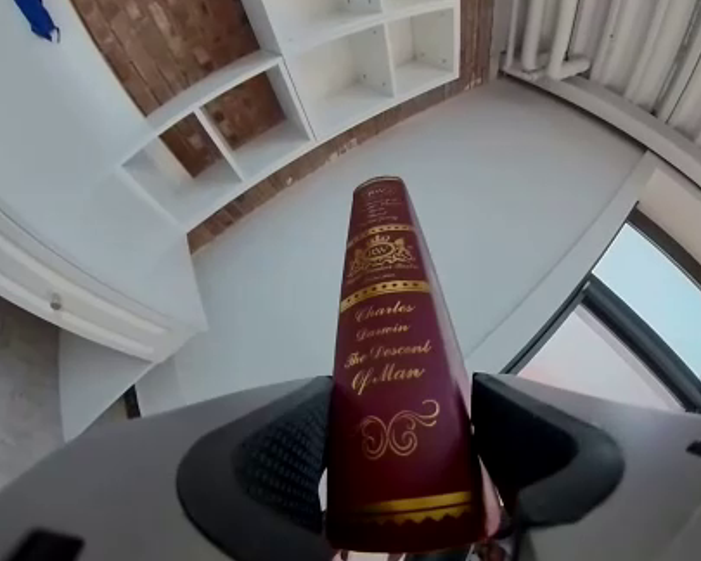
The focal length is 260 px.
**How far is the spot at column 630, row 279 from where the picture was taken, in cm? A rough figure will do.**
85

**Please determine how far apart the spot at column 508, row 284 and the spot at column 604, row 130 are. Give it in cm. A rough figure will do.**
122

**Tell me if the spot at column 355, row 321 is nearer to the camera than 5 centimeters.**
Nope

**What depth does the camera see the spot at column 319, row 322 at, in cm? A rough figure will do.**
88

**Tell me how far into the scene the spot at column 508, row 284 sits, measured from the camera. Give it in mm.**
734

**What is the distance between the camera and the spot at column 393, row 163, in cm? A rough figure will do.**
110

